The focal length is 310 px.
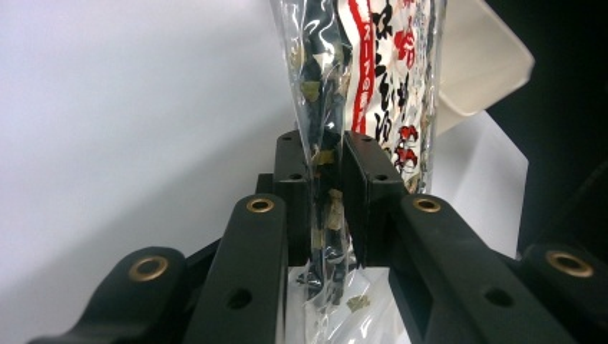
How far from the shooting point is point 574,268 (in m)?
0.057

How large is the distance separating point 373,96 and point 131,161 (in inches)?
4.36

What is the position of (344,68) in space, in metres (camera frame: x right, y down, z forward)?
(0.015, -0.036, 0.107)

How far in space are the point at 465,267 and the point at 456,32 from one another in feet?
1.112

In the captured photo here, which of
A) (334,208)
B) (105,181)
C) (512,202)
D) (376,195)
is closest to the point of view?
(376,195)

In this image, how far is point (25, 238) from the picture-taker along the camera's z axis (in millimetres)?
110

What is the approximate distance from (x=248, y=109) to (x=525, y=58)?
0.272 meters

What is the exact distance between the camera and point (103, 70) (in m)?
0.155

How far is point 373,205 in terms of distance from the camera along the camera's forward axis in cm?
8.1

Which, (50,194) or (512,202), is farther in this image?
(512,202)

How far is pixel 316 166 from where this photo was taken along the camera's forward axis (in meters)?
0.105

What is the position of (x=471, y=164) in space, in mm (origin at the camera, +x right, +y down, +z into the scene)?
(179, -8, 329)

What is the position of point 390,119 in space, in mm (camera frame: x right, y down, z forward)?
(39, -23, 138)

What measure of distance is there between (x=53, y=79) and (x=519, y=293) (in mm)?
186

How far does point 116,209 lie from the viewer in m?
0.129

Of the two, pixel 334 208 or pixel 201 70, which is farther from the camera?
pixel 201 70

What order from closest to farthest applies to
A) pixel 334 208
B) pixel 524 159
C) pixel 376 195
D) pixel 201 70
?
pixel 376 195
pixel 334 208
pixel 201 70
pixel 524 159

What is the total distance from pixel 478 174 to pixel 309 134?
290 millimetres

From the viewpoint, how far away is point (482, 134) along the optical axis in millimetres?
388

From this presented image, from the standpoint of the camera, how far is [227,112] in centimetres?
18.2

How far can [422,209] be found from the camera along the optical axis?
7.3 cm

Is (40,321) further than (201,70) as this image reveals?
No

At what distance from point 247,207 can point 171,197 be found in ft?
0.272
